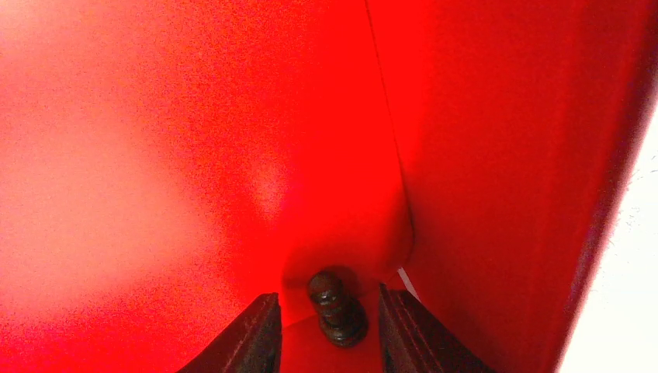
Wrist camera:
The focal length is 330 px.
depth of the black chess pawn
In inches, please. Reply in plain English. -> The distance from the camera to the black chess pawn is 4.0 inches.
